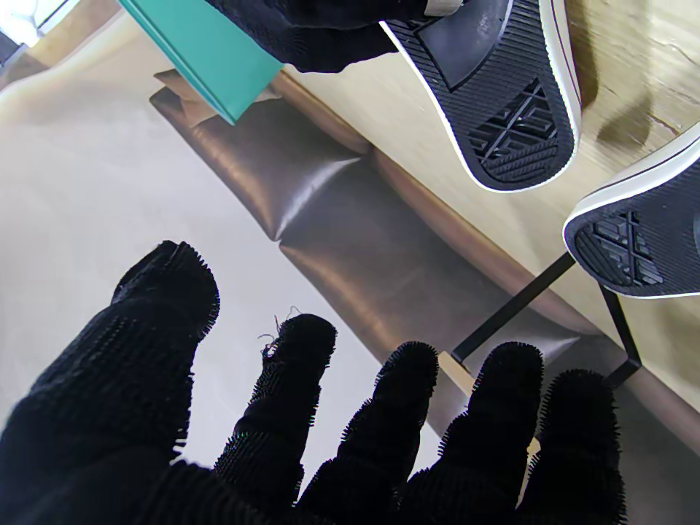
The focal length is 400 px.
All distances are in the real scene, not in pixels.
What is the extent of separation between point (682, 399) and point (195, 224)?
67.5 cm

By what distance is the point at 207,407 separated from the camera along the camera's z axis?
570 mm

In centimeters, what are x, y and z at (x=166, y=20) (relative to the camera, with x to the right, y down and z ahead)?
(-18.8, -24.7, 40.3)

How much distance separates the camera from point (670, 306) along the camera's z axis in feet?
1.051

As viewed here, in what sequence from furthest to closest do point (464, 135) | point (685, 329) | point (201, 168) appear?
point (201, 168)
point (685, 329)
point (464, 135)

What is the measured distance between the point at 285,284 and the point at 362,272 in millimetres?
120

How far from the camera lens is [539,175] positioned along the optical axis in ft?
0.701

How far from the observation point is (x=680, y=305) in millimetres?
309

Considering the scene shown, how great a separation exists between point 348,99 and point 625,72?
417mm

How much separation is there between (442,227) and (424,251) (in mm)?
41

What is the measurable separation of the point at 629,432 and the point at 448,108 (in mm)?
427

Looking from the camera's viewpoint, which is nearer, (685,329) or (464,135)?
(464,135)

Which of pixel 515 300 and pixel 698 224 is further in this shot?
pixel 515 300

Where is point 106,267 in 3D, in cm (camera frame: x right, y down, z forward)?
(-42.5, 0.9, 66.4)

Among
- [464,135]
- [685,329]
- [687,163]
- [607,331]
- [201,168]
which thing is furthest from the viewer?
[201,168]

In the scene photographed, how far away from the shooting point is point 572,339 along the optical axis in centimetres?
48.4

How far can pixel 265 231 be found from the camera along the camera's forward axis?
63.6 centimetres

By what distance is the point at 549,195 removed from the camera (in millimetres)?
344

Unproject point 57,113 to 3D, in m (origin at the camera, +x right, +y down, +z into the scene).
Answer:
(-0.581, -0.296, 0.758)

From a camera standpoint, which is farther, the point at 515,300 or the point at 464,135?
the point at 515,300

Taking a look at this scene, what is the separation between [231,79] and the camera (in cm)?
47.5

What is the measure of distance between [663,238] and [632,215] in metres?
0.016

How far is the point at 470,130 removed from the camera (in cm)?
20.4
